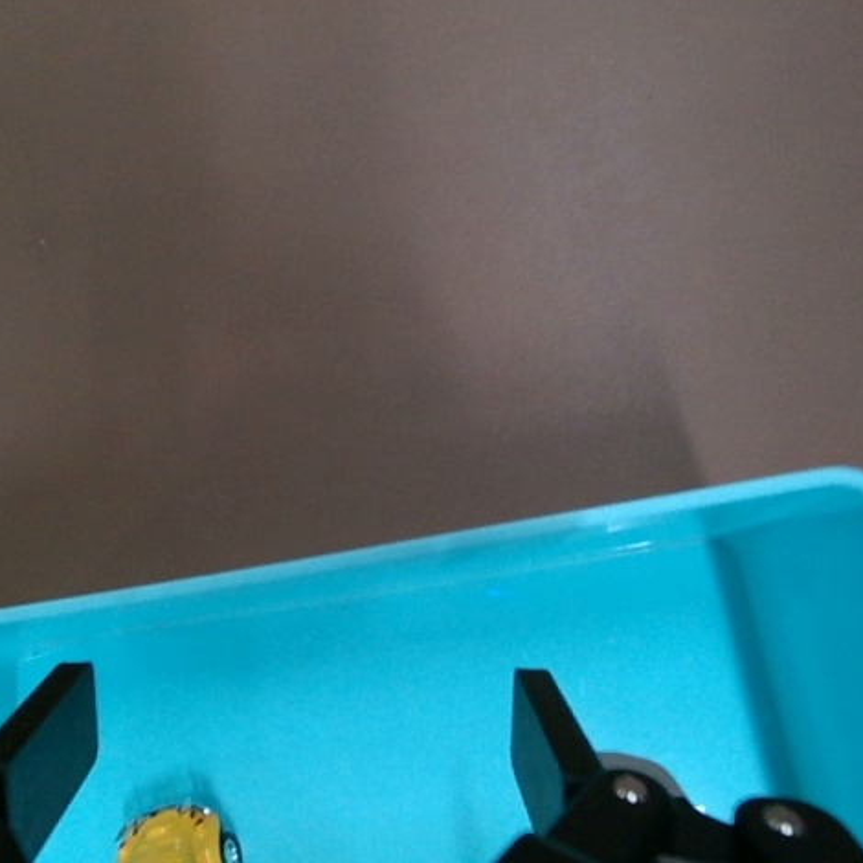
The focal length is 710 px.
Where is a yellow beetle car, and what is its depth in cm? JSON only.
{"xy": [182, 834], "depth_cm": 26.2}
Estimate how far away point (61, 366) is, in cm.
33.6
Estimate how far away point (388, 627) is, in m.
0.28
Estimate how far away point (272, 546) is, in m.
0.30
